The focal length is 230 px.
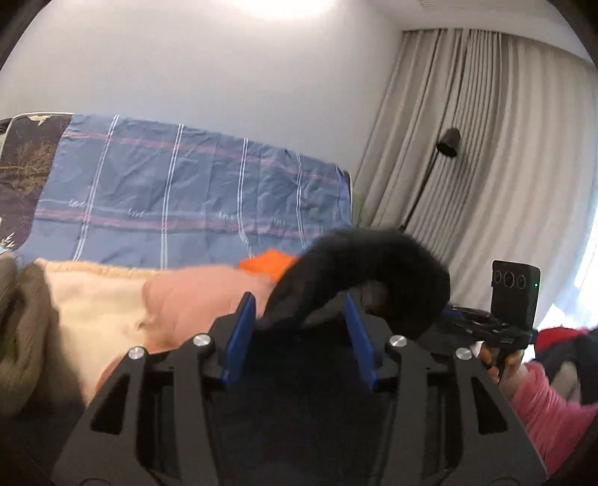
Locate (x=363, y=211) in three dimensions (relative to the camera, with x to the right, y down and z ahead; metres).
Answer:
(0.460, -0.191, 1.631)

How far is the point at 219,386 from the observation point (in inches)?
2.51

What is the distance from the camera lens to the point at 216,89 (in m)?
0.903

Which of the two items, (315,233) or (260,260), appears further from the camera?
(315,233)

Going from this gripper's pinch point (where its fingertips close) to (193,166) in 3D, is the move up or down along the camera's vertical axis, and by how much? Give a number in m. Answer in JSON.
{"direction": "up", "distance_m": 0.318}

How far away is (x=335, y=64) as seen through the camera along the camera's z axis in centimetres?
115.9

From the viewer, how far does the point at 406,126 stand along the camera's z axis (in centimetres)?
133.3

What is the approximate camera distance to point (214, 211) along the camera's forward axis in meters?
0.854

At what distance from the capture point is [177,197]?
76.9 cm

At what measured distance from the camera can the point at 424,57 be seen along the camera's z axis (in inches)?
43.96

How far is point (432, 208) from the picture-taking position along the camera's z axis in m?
1.204

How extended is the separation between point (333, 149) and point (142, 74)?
4.017 feet

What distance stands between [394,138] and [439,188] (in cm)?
50.5

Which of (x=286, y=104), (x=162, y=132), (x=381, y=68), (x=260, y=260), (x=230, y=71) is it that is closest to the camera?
(x=260, y=260)

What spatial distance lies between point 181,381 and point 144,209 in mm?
829

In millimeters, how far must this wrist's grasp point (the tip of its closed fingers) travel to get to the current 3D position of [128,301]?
473

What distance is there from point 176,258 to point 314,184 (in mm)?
789

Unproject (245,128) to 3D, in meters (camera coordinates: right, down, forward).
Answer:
(-0.278, -0.560, 1.068)

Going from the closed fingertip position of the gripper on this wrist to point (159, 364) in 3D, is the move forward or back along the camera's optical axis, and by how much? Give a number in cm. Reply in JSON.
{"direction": "back", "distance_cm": 6.8}

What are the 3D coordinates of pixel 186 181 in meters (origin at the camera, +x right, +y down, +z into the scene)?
(-0.439, -0.214, 0.797)

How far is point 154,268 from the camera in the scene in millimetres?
584

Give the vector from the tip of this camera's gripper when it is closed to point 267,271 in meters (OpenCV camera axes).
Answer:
(-0.071, 0.041, 0.364)

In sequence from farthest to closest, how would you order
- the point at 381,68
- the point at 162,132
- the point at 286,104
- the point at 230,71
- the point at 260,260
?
1. the point at 381,68
2. the point at 286,104
3. the point at 230,71
4. the point at 162,132
5. the point at 260,260

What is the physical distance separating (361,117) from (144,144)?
1.377 meters

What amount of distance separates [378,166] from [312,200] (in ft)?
2.330

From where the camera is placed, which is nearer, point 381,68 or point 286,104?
point 286,104
